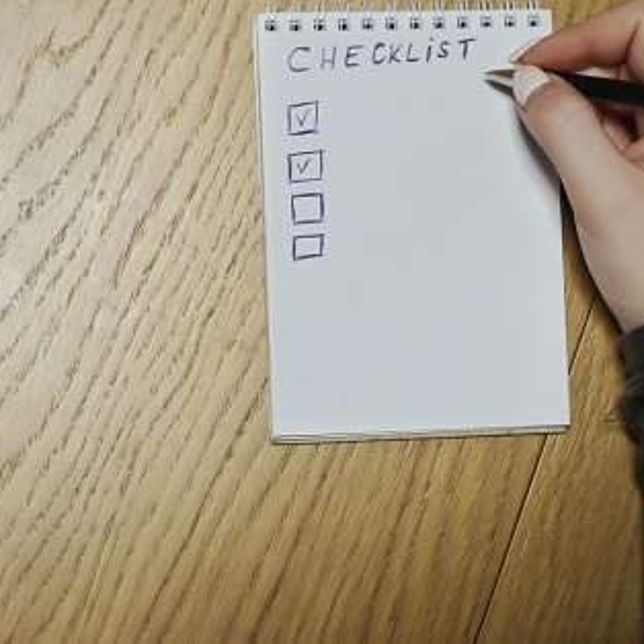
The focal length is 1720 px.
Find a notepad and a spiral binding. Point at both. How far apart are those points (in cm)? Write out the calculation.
Notepad: pixel (407, 228), depth ≈ 61.9 cm
Spiral binding: pixel (405, 17), depth ≈ 62.6 cm
Difference across the image ≈ 7.7 cm
Depth difference = 62.6 - 61.9 = 0.7 cm
Distance = √(difference across the image² + depth difference²) = √(7.7² + 0.7²) = 7.7 cm
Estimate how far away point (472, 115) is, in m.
0.623
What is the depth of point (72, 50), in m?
0.618
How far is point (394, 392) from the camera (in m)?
0.616
